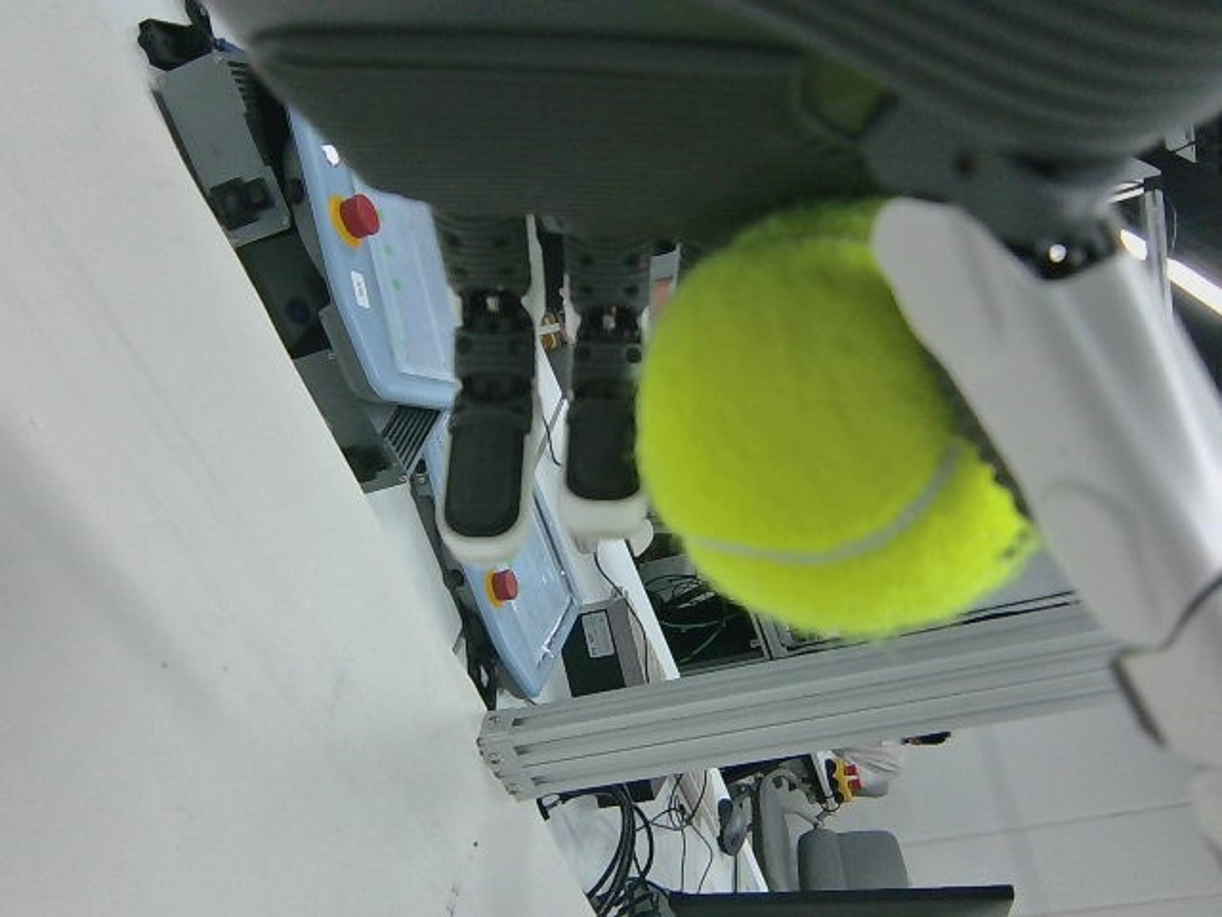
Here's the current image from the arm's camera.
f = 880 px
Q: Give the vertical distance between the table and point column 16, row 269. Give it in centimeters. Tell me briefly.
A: Its height is 0.0 cm.
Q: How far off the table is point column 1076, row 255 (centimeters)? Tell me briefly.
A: Its height is 33.9 cm.
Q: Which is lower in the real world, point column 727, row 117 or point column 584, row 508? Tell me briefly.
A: Point column 584, row 508 is lower.
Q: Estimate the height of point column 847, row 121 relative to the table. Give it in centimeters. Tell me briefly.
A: Its height is 32.4 cm.
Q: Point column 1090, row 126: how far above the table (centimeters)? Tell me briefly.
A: It's 34.0 cm up.
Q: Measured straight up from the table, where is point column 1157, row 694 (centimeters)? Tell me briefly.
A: Its height is 33.7 cm.
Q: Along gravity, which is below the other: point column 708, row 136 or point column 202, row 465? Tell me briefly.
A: It's point column 202, row 465.
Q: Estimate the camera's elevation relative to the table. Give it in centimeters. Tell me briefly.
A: It's 31.9 cm up.
